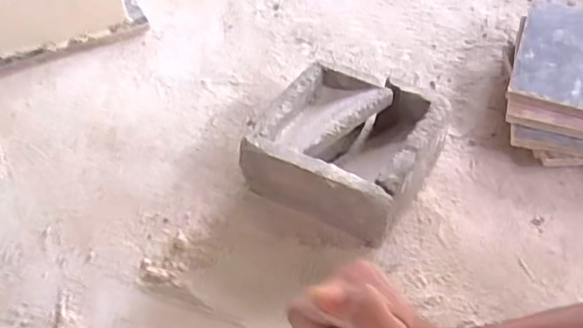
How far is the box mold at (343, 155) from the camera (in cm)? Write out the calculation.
Endpoints: (267, 108), (424, 183)
Actual span ≈ 23.3 cm
Span in pixels = sqrt((424 - 267)^2 + (183 - 108)^2) = 174 px
Focal length ≈ 560 px
Depth = focal length * actual span / span in pixels = 560 * 23.3 / 174 = 75.0 cm
